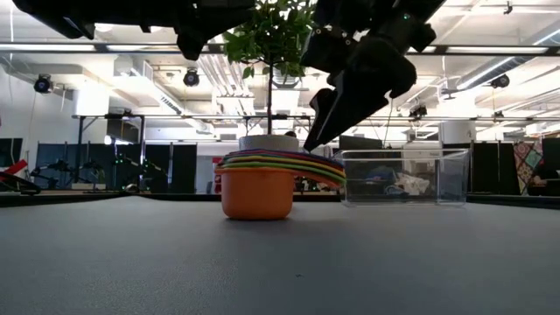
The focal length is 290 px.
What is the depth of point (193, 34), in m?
0.399
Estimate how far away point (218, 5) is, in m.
0.345
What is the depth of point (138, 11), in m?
0.337
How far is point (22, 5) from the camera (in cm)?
33.4
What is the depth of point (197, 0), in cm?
32.3
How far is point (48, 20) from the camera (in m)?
0.348
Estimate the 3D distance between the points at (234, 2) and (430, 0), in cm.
25.2
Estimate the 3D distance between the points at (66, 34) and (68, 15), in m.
0.066
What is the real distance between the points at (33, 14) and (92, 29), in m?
0.060
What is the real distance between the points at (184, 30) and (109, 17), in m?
0.100
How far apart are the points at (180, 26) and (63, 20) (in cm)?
14.1
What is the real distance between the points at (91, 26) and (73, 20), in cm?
3.0
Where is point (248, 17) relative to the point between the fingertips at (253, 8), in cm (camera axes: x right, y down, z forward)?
-0.8, 0.9, 0.8
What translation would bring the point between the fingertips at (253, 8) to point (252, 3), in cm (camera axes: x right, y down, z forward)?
0.0, 0.1, -1.5
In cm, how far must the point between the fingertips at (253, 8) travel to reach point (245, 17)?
1.6
